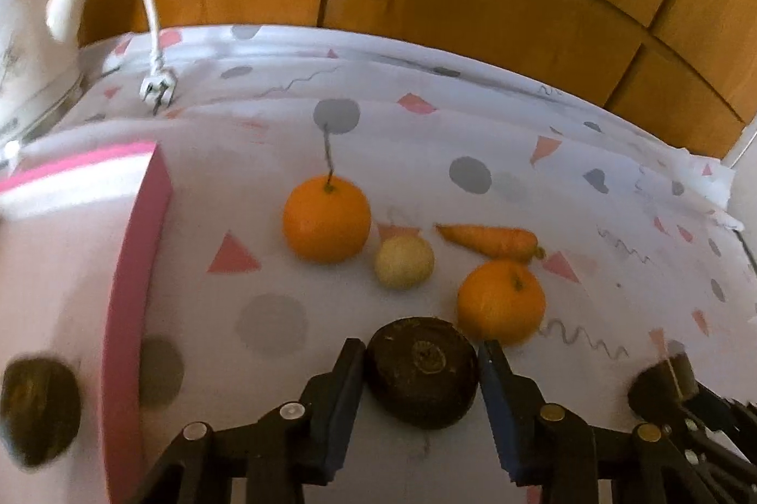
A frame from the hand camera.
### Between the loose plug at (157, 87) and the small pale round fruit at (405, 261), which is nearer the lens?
Comparing how far the small pale round fruit at (405, 261) and the loose plug at (157, 87) are from the camera, the nearer is the small pale round fruit.

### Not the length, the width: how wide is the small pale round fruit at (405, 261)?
The small pale round fruit at (405, 261) is approximately 2.7 cm in width.

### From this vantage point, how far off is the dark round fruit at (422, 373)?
Seen from the camera, the dark round fruit at (422, 373) lies at a depth of 10.5 cm.

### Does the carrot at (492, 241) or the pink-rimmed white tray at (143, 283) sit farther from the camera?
Of the carrot at (492, 241) and the pink-rimmed white tray at (143, 283), the one sitting further away is the carrot.

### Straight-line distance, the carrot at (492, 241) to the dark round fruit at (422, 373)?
The estimated distance from the dark round fruit at (422, 373) to the carrot at (492, 241) is 9.3 cm.

